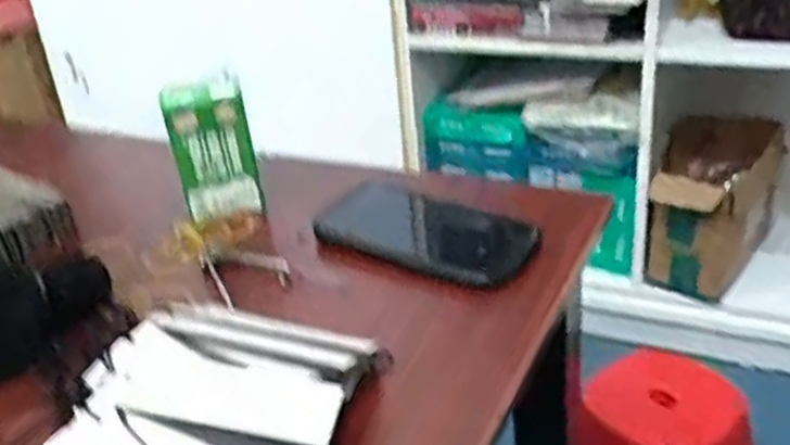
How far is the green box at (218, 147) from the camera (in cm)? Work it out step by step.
Edges: (196, 81), (226, 216)
Real size ≈ 11.2 cm
Size in the image = sqrt((226 - 196)^2 + (216 - 81)^2) = 138 px
Focal length ≈ 830 px
Depth = focal length * real size / size in the image = 830 * 11.2 / 138 = 67.4 cm
